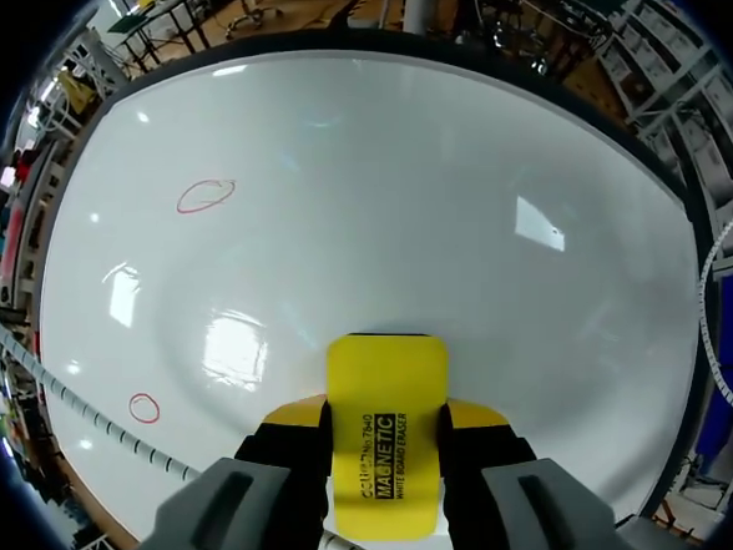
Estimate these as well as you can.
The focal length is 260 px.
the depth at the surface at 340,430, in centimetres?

8.8 centimetres.

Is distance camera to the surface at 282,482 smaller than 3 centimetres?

No.

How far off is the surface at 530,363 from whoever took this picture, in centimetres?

11.7 centimetres.

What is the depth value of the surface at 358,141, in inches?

5.7 inches.

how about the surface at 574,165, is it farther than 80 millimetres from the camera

Yes.

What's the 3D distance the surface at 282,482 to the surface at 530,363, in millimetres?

132 millimetres.

